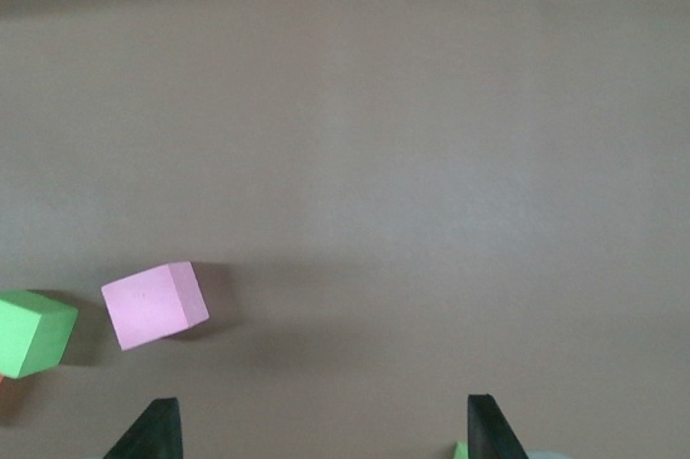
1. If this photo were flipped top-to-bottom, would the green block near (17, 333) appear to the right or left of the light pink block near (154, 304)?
Left
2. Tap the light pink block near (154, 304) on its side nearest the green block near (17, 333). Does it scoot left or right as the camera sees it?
Right
